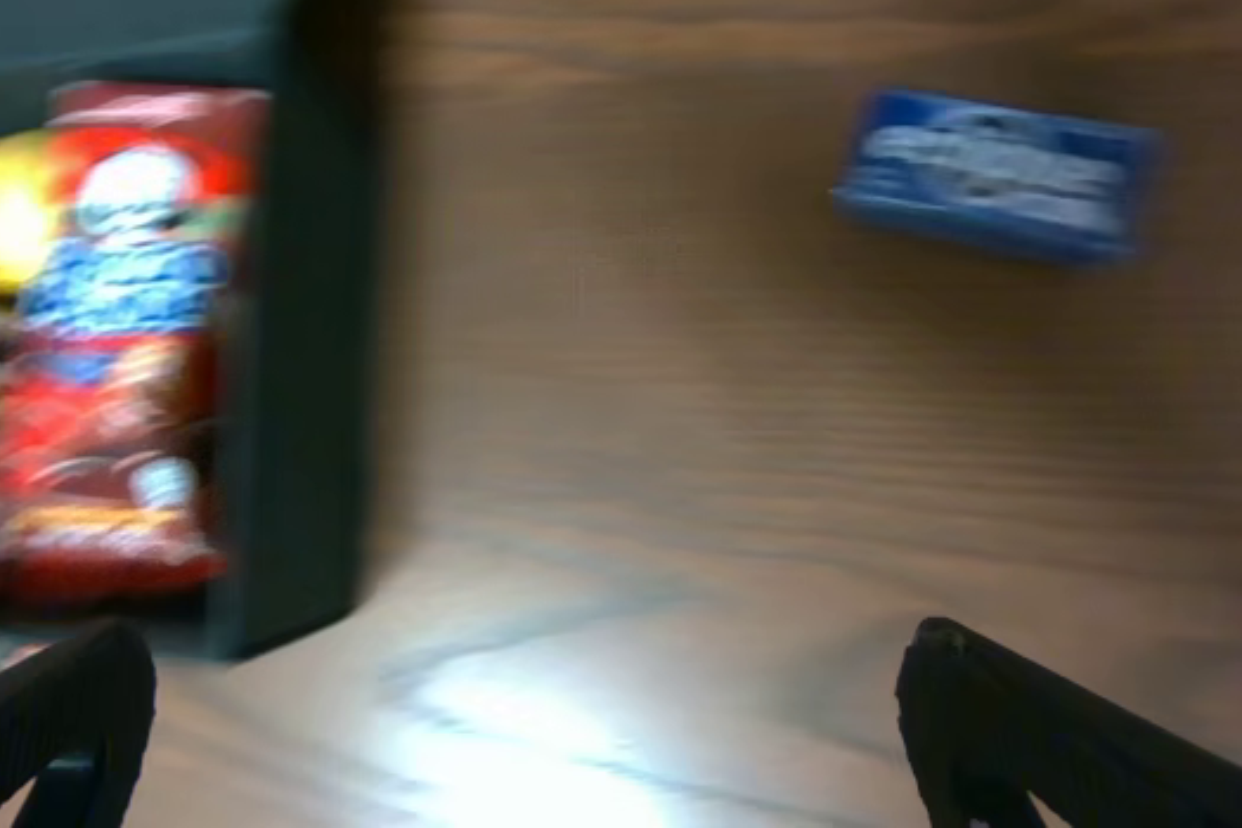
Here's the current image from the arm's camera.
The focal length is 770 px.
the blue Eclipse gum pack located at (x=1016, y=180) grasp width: 4.0 cm
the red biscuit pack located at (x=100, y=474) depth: 20.9 cm
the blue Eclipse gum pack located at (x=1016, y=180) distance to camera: 22.2 cm
